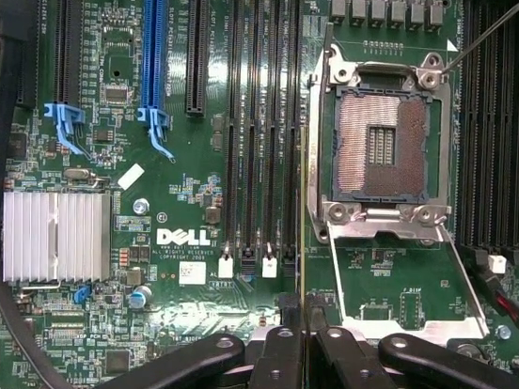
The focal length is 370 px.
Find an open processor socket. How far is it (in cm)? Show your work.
Location: (380, 147)
Edge pixels: (307, 201), (449, 179)
Span in the image = √((449 - 307)² + (201 - 179)²) = 144 px
True span ≈ 7.8 cm
Depth = focal length × true span / span in the image = 370 × 7.8 / 144 = 20.0 cm
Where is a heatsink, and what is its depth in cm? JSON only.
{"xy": [55, 236], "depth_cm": 17.2}
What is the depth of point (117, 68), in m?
0.182
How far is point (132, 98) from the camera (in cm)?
18.3
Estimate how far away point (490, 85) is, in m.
0.197
